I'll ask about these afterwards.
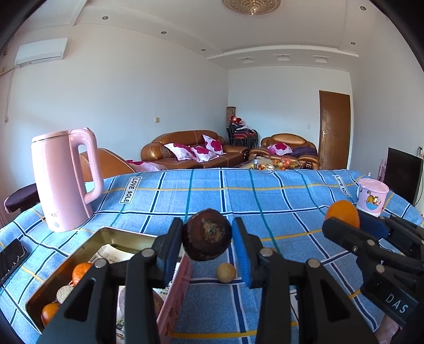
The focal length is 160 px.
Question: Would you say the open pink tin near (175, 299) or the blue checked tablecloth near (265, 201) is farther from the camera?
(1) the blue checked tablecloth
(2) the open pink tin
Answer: (1) the blue checked tablecloth

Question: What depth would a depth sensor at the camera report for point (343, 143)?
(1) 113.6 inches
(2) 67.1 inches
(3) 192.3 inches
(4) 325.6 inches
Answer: (1) 113.6 inches

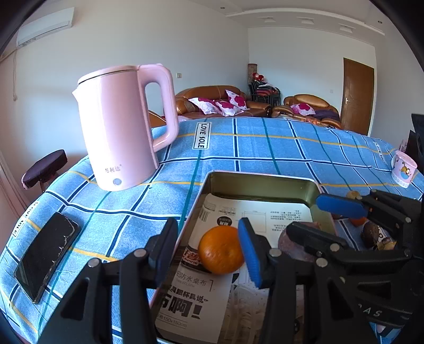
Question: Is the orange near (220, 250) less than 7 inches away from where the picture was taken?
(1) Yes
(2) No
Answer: (1) Yes

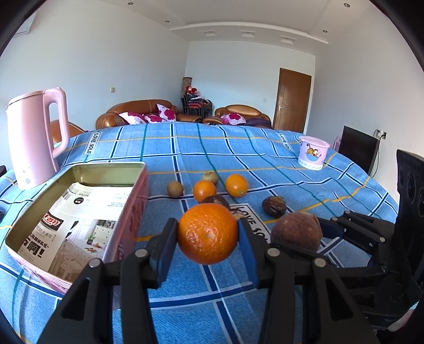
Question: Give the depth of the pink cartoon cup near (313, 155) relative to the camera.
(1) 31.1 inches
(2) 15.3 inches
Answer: (2) 15.3 inches

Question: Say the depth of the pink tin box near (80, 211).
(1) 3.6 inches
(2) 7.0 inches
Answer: (2) 7.0 inches

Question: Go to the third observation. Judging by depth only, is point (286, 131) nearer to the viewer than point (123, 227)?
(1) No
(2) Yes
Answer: (1) No

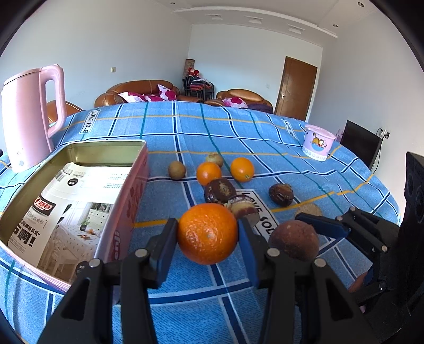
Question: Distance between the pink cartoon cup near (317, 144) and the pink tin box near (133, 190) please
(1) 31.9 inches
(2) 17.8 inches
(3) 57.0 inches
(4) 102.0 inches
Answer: (2) 17.8 inches

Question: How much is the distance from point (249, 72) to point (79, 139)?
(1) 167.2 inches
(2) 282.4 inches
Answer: (1) 167.2 inches

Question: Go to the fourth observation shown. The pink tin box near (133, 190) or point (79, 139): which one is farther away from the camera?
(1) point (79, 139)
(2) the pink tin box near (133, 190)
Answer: (1) point (79, 139)

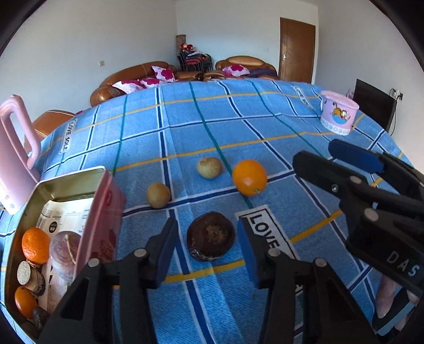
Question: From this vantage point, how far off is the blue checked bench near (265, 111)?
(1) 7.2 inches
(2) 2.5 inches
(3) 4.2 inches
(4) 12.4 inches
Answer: (4) 12.4 inches

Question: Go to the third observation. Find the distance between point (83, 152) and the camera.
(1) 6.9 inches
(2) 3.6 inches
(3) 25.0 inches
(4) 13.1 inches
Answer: (4) 13.1 inches

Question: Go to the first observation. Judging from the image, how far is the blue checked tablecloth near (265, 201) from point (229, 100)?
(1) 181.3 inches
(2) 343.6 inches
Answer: (1) 181.3 inches

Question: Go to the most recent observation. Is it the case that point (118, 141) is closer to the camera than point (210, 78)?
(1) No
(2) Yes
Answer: (2) Yes

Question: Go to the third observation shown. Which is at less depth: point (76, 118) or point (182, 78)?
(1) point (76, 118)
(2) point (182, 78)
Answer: (1) point (76, 118)

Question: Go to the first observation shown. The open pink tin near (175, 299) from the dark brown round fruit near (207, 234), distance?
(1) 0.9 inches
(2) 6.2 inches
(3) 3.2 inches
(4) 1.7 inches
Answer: (3) 3.2 inches

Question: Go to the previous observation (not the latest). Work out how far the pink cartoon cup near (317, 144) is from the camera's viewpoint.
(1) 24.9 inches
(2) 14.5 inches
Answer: (2) 14.5 inches

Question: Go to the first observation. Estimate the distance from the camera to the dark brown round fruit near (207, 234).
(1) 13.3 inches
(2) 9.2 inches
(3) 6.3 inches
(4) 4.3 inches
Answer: (4) 4.3 inches

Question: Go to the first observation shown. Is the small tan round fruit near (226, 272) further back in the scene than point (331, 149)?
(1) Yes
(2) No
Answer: (2) No

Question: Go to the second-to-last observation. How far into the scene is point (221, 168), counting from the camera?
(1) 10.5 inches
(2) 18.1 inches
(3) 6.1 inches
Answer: (1) 10.5 inches

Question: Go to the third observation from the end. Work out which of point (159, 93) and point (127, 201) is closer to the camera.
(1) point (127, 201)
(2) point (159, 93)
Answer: (1) point (127, 201)

